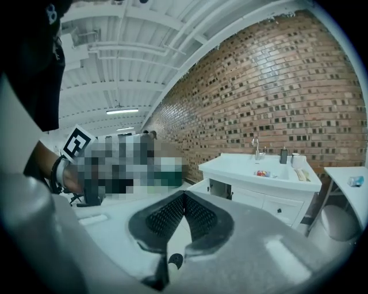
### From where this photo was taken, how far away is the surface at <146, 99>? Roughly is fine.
approximately 3.1 metres

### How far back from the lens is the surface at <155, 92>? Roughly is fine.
approximately 2.8 metres

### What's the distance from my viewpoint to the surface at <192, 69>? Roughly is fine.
approximately 1.3 metres

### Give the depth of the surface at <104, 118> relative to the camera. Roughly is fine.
approximately 3.6 metres

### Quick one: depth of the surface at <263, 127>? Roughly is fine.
approximately 0.7 metres

